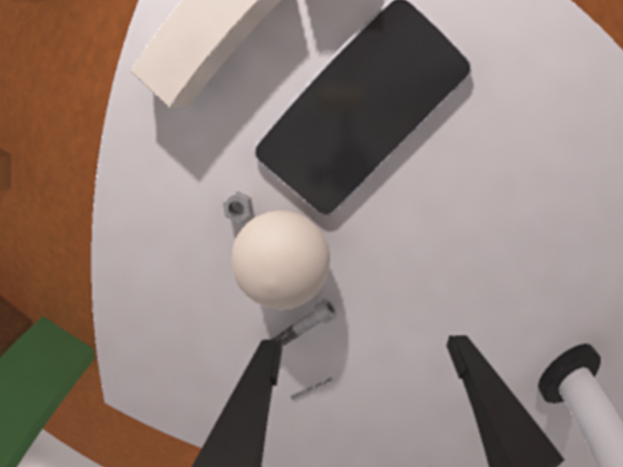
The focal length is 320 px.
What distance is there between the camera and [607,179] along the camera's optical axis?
19.9 centimetres

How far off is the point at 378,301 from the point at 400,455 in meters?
0.28

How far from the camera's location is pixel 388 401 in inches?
12.41

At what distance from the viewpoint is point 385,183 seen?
223mm

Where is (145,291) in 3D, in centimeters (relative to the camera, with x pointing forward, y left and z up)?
(28.3, 16.3, -5.7)

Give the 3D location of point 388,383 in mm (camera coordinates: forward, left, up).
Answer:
(303, -79, -157)

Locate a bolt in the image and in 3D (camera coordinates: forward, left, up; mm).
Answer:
(308, 322), at (259, 2, -73)

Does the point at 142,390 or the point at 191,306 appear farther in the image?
the point at 142,390

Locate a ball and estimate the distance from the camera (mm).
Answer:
[281,260], 183 mm

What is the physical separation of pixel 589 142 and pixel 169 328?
1.406 ft

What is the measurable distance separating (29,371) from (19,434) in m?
0.43

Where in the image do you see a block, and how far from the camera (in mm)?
(208, 29), 163 mm

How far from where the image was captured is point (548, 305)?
9.96 inches

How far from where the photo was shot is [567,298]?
0.815 feet

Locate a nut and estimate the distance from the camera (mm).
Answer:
(233,212), 237 mm

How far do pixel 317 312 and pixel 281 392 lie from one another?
134 mm

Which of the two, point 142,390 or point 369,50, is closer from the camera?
point 369,50

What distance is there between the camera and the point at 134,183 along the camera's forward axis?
23.9 cm

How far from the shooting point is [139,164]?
232mm

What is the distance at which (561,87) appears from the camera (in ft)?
0.58

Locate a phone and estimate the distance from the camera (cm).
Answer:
[362, 106], 19.6 cm

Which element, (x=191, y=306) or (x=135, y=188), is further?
(x=191, y=306)
